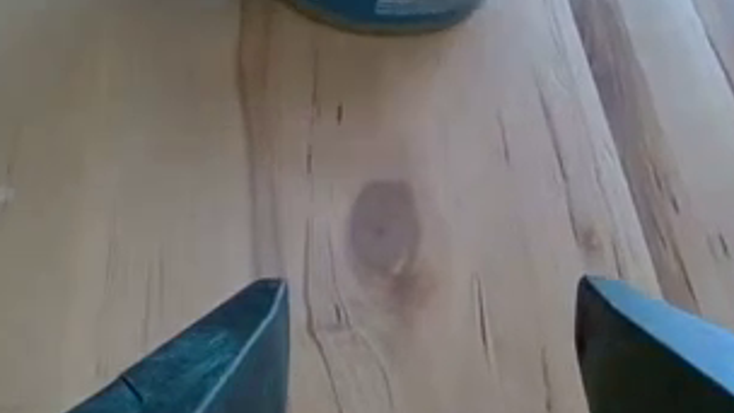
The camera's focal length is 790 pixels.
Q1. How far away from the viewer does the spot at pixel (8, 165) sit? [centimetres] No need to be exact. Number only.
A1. 17

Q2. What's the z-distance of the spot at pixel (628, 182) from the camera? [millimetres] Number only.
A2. 201

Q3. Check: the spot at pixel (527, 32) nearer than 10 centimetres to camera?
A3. no

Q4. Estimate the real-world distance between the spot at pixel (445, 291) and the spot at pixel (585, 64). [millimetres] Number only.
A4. 88

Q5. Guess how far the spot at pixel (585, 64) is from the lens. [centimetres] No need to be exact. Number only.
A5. 22

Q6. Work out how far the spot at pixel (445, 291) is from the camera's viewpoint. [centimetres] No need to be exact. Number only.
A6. 17

